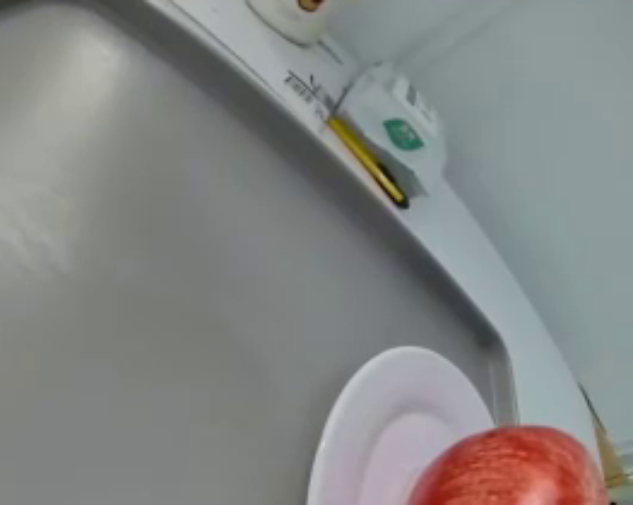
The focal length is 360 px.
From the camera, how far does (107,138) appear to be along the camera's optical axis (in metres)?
0.13

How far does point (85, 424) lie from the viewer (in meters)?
0.08

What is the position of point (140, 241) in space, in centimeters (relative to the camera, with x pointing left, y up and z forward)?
(5.9, 0.5, 11.8)

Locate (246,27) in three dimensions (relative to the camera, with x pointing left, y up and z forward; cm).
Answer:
(5.4, 18.3, 28.5)

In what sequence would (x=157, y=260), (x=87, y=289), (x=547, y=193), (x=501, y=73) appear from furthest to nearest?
(x=547, y=193)
(x=501, y=73)
(x=157, y=260)
(x=87, y=289)

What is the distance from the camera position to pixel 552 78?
1.672 feet

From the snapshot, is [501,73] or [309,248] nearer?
[309,248]

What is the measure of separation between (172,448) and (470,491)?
0.350ft

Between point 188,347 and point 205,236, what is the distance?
0.05m

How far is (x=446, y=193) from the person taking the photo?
19.86 inches

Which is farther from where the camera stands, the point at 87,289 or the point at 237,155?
the point at 237,155

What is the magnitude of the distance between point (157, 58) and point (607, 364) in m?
1.29

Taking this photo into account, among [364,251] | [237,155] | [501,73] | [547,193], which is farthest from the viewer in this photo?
[547,193]

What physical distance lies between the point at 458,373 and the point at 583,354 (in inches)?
41.22

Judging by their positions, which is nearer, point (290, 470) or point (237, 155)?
point (290, 470)

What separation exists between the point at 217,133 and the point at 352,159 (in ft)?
0.51

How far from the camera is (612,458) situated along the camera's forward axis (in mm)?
1385

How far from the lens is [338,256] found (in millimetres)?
194

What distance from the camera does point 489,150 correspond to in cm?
60.3

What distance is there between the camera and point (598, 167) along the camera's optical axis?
0.58 meters

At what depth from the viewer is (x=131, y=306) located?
4.09 inches

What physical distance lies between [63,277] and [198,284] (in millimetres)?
45

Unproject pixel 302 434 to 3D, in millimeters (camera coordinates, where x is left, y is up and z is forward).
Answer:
(5, -66, 121)
